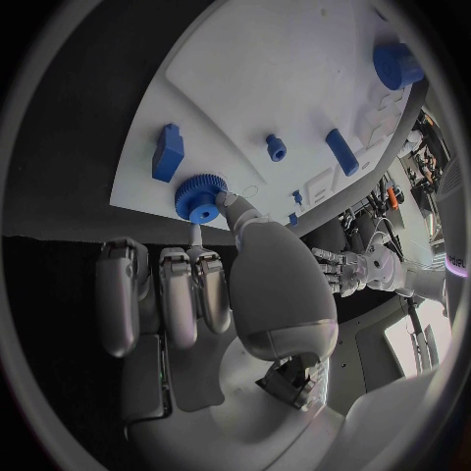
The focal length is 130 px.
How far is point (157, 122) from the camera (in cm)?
6.4
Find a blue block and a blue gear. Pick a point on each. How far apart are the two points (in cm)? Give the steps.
Blue block: pixel (168, 152), depth ≈ 6.2 cm
Blue gear: pixel (201, 195), depth ≈ 12.4 cm
Difference in the image plane ≈ 0.8 cm
Depth difference = 12.4 - 6.2 = 6.2 cm
Distance = sqrt(difference in the image plane^2 + depth difference^2) = sqrt(0.8^2 + 6.2^2) = 6.3 cm
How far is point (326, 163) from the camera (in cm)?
15.7
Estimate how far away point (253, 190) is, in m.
0.170
